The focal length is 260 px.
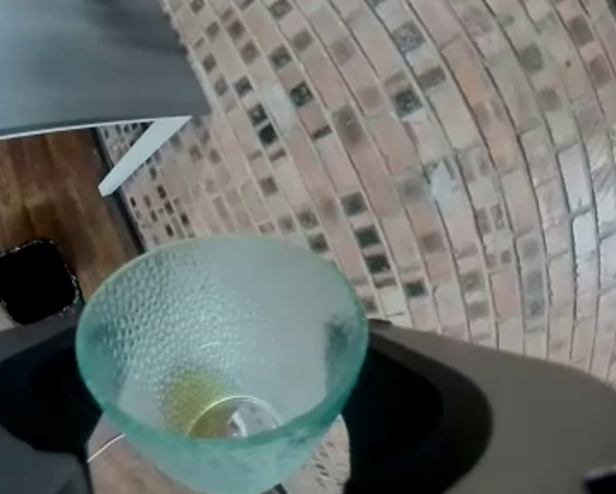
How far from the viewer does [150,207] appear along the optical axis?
0.880 metres

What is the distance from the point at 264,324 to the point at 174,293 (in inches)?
1.55

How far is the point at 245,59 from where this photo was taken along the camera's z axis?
0.502 m

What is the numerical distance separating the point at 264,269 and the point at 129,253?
1.202m

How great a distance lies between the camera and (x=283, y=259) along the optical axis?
0.341 ft

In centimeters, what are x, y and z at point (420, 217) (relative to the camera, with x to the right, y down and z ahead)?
(23.0, -5.2, 53.8)

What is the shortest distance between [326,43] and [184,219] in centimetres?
69.0

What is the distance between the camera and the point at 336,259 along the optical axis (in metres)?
0.654

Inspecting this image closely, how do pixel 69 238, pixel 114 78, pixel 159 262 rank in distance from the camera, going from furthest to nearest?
1. pixel 69 238
2. pixel 114 78
3. pixel 159 262

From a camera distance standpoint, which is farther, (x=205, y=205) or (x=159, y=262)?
(x=205, y=205)

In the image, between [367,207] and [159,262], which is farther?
[367,207]

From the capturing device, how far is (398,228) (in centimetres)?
56.4

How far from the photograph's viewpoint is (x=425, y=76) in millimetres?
415

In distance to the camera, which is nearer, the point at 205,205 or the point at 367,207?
the point at 367,207

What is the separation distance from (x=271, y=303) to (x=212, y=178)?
2.219ft

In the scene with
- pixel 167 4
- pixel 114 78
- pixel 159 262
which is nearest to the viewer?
pixel 159 262

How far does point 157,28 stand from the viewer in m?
0.463

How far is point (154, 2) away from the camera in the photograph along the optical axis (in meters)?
0.456

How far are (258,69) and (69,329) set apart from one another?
62.5 centimetres

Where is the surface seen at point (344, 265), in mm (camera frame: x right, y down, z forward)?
(89, 46, 652)

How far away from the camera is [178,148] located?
0.698 m

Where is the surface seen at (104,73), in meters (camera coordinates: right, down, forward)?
(-0.401, -0.350, 0.337)

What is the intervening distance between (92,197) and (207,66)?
2.766 ft
